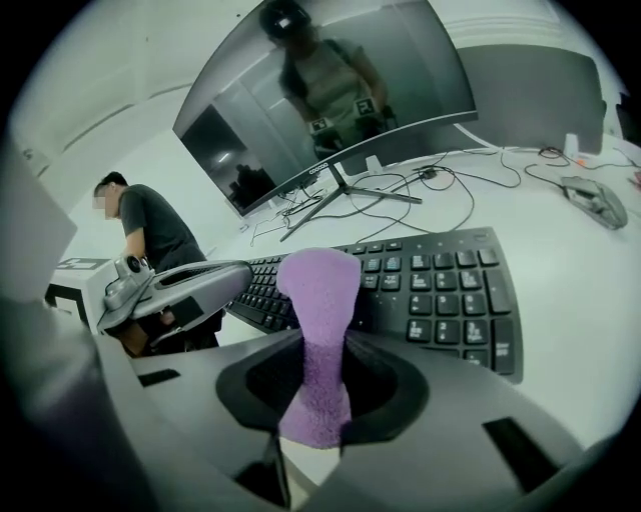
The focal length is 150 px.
Give the range difference of point (x=348, y=121) relative to the cloth located at (x=318, y=291). Round it. Roughly 10 cm farther from the camera.
How far from the camera would you say point (x=436, y=302) is? Round it. About 9 cm from the camera.
Find the depth of point (x=391, y=241). Round it. I'd say 15 cm.
For point (x=435, y=257) and point (x=233, y=164), which is farther from the camera? The more distant is point (x=233, y=164).
